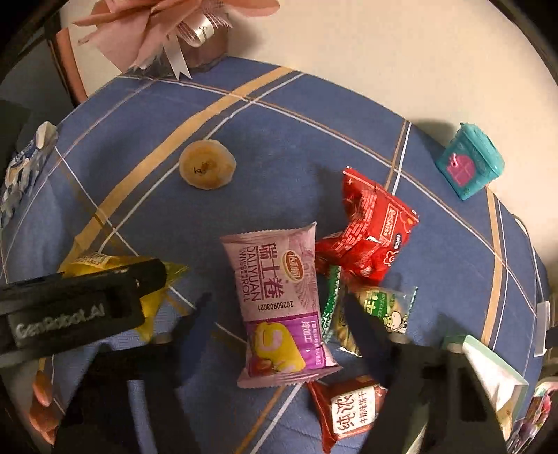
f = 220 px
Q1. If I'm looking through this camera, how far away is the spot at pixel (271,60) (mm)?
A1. roughly 295 mm

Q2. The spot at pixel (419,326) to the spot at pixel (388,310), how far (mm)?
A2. roughly 57 mm

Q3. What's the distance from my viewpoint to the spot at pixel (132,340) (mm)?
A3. roughly 123 mm

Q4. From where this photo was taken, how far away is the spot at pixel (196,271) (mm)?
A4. roughly 150 mm

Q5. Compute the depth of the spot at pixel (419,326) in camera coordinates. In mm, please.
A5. roughly 145 mm

